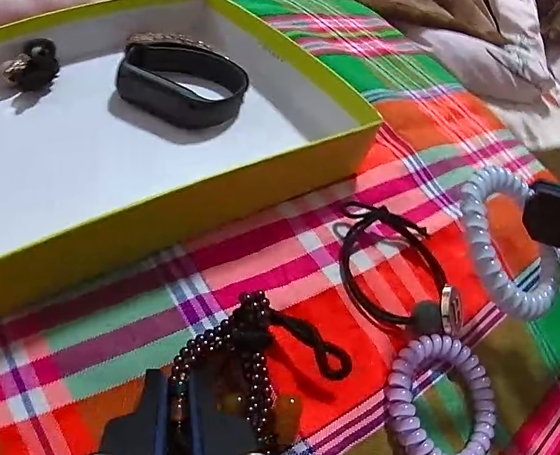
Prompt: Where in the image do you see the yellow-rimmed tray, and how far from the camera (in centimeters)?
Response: (x=326, y=143), 16.2 centimetres

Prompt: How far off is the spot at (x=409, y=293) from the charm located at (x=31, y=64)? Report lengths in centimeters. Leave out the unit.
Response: 20.8

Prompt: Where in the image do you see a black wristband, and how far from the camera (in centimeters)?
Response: (x=182, y=89), 18.0 centimetres

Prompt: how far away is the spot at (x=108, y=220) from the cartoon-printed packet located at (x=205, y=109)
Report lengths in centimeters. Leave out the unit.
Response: no cartoon-printed packet in view

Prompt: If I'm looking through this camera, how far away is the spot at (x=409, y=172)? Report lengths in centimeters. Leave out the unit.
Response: 21.6

